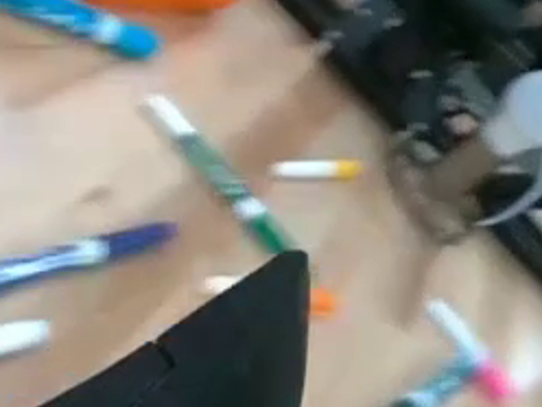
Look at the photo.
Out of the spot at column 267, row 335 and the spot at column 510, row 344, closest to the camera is the spot at column 267, row 335.
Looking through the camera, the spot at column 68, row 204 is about 13.3in away.
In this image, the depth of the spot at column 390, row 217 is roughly 20.6in.
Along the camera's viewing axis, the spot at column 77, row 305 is 12.2in out.
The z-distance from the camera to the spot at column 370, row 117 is 23.7in.
